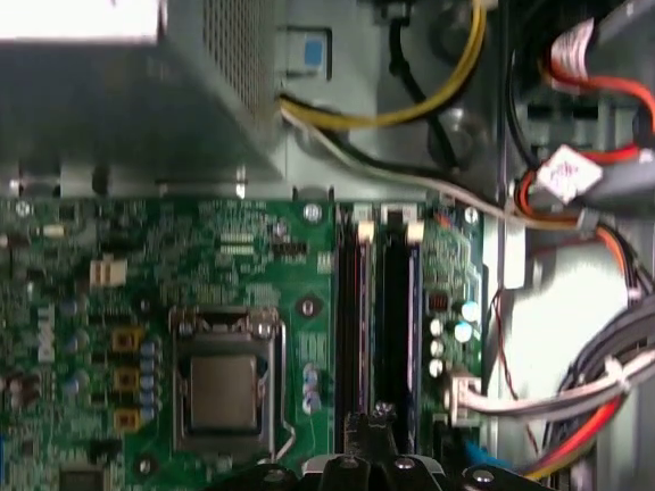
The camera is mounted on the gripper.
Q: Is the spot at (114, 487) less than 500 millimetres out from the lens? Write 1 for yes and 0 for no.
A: 1
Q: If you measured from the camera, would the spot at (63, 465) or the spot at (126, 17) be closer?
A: I'd say the spot at (126, 17).
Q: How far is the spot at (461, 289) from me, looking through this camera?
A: Close to 205 millimetres.
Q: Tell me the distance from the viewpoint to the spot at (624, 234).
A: Maybe 184 millimetres.
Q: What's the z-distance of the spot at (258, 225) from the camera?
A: 209 millimetres from the camera.
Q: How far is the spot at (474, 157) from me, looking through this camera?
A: Estimated at 216 millimetres.
